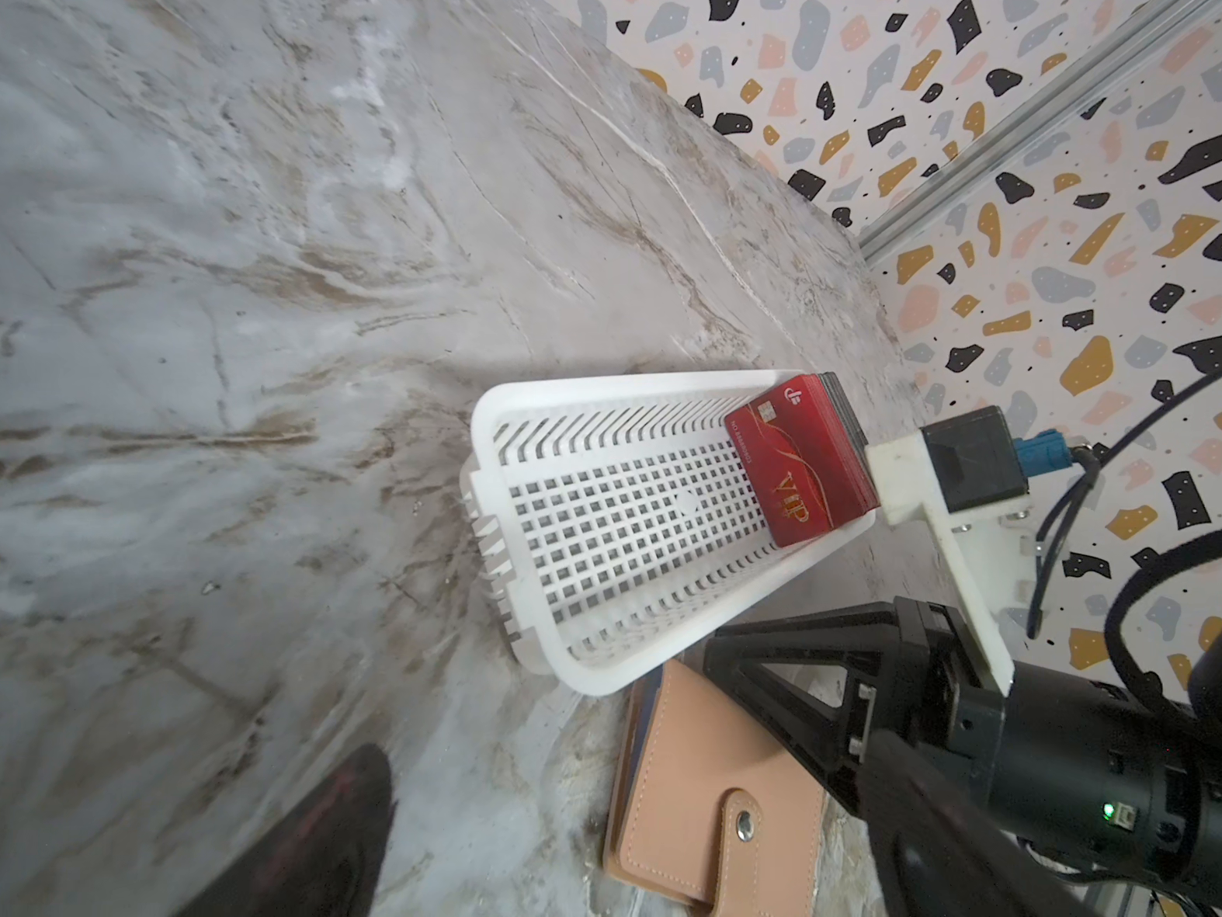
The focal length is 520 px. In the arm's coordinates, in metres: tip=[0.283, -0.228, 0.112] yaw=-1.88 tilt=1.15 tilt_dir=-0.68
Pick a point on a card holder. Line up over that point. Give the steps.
Card holder: pixel (702, 799)
Spot straight below the gripper: (425, 786)
Gap right in the image ≈ 0.107 m
Gap up in the image ≈ -0.003 m
Image right, in the arm's axes = (cos(yaw), sin(yaw)) = (cos(-1.88), sin(-1.88)) = (-0.304, -0.953)
Image up, in the arm's axes = (-sin(yaw), cos(yaw)) = (0.953, -0.304)
Move = gap right * image right + gap up * image up = 0.107 * (-0.304, -0.953) + (-0.003) * (0.953, -0.304) = (-0.035, -0.101) m
Goal = tip + move = (0.283, -0.228) + (-0.035, -0.101) = (0.248, -0.329) m
Length of the move = sqrt((-0.035)^2 + (-0.101)^2) = 0.107 m
Lined up before moving (within 0.02 m)? 0.107 >= 0.02, so no
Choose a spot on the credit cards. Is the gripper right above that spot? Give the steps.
Credit cards: pixel (796, 461)
Spot straight below the gripper: (425, 786)
Gap right in the image ≈ 0.175 m
Gap up in the image ≈ 0.158 m
Image right, in the arm's axes = (cos(yaw), sin(yaw)) = (cos(-1.88), sin(-1.88)) = (-0.304, -0.953)
Image up, in the arm's axes = (-sin(yaw), cos(yaw)) = (0.953, -0.304)
Move = gap right * image right + gap up * image up = 0.175 * (-0.304, -0.953) + 0.158 * (0.953, -0.304) = (0.097, -0.215) m
Goal = tip + move = (0.283, -0.228) + (0.097, -0.215) = (0.380, -0.443) m
Length of the move = sqrt(0.097^2 + (-0.215)^2) = 0.236 m
Lined up (within 0.02 m)? 0.236 >= 0.02, so no
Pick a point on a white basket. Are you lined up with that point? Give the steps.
White basket: pixel (485, 436)
Spot straight below the gripper: (425, 786)
Gap right in the image ≈ -0.015 m, after correcting for the viewing angle (in raw pixels, the point is right of the landing spot)
Gap up in the image ≈ 0.090 m
Image right, in the arm's axes = (cos(yaw), sin(yaw)) = (cos(-1.88), sin(-1.88)) = (-0.304, -0.953)
Image up, in the arm's axes = (-sin(yaw), cos(yaw)) = (0.953, -0.304)
Move = gap right * image right + gap up * image up = -0.015 * (-0.304, -0.953) + 0.090 * (0.953, -0.304) = (0.090, -0.013) m
Goal = tip + move = (0.283, -0.228) + (0.090, -0.013) = (0.373, -0.241) m
Length of the move = sqrt(0.090^2 + (-0.013)^2) = 0.091 m
Lined up (within 0.02 m)? 0.091 >= 0.02, so no
